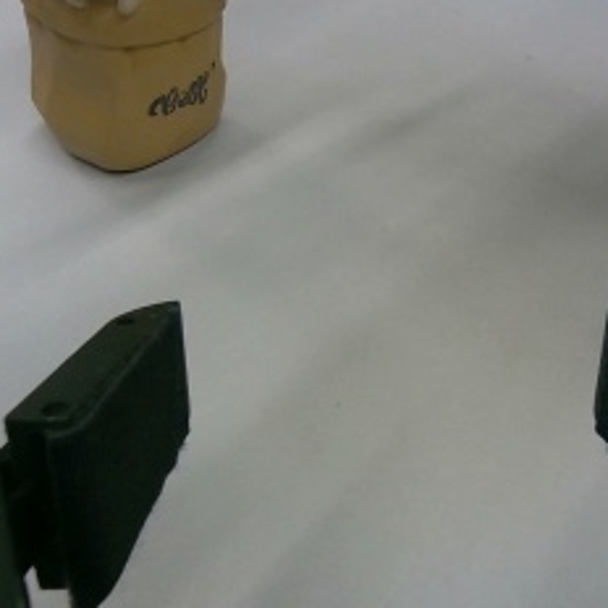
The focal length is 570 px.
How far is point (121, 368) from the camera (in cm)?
7.4
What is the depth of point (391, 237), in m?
0.260
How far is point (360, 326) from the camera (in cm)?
22.7
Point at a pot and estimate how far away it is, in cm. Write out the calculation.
Pixel: (121, 85)
Edge pixels: (32, 76), (224, 76)
Apparent size = 224 − 32 = 192 px
True size ≈ 7.8 cm
Depth = focal length × true size / apparent size = 570 × 7.8 / 192 = 23.2 cm
